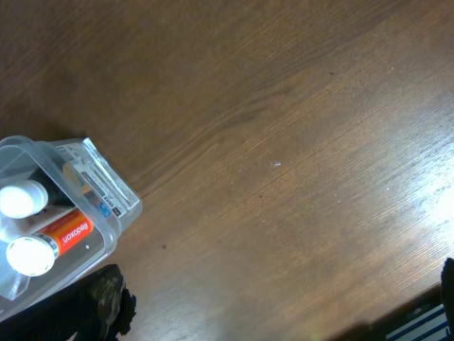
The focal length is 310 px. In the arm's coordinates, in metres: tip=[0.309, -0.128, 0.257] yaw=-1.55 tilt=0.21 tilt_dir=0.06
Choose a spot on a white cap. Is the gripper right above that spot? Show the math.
White cap: pixel (22, 199)
Where the gripper would land: (274, 149)
Error right in the picture ≈ -0.209 m
Error up in the picture ≈ -0.025 m
Picture right, in the arm's axes = (cos(yaw), sin(yaw)) = (cos(-1.55), sin(-1.55)) = (0.021, -1.000)
Picture up, in the arm's axes = (-sin(yaw), cos(yaw)) = (1.000, 0.021)
Move = error right * picture right + error up * picture up = -0.209 * (0.021, -1.000) + (-0.025) * (1.000, 0.021) = (-0.029, 0.208) m
New position = tip + move = (0.309, -0.128) + (-0.029, 0.208) = (0.280, 0.080) m
Length of the move = sqrt((-0.029)^2 + 0.208^2) = 0.210 m
Lined up (within 0.02 m)? 0.210 >= 0.02, so no
